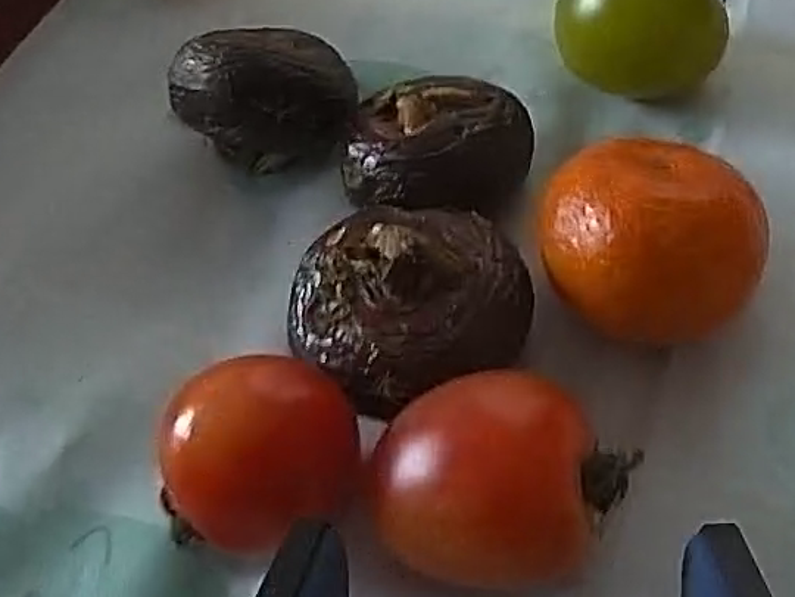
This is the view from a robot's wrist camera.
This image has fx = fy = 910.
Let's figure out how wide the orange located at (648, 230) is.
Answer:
3.7 cm
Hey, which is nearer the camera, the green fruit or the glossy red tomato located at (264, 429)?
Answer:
the glossy red tomato
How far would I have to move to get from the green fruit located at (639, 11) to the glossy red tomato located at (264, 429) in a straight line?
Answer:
11.1 cm
